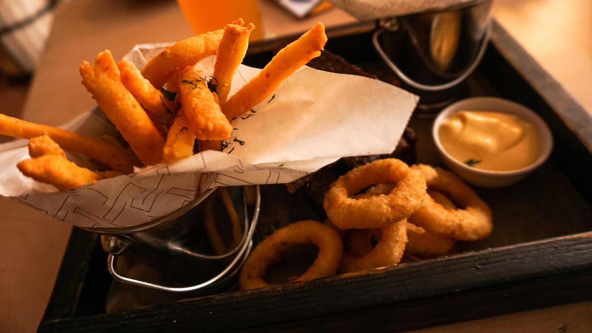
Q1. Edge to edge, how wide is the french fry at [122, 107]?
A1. 0.015 m.

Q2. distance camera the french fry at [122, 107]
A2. 0.202 m.

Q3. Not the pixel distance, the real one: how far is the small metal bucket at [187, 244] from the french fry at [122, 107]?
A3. 0.084 m.

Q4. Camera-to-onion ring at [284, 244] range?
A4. 0.276 m.

